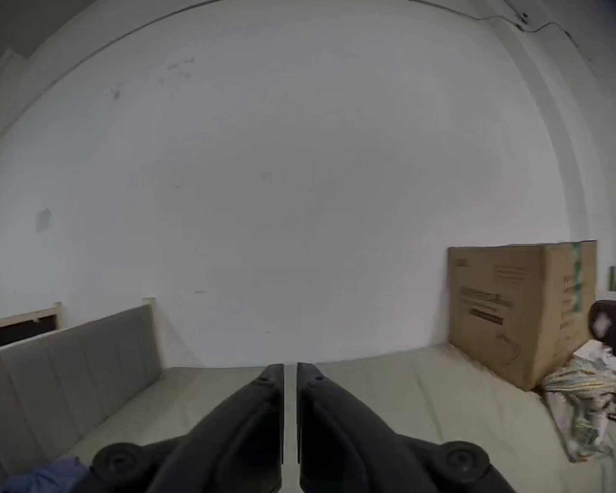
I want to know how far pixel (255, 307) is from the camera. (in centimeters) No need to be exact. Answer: 106
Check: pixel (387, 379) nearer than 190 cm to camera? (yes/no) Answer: Yes.
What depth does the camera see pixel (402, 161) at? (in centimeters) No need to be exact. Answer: 112
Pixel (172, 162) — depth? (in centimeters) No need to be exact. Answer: 108
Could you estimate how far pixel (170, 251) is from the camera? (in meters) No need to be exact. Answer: 1.05
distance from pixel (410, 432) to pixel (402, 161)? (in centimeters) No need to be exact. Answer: 115
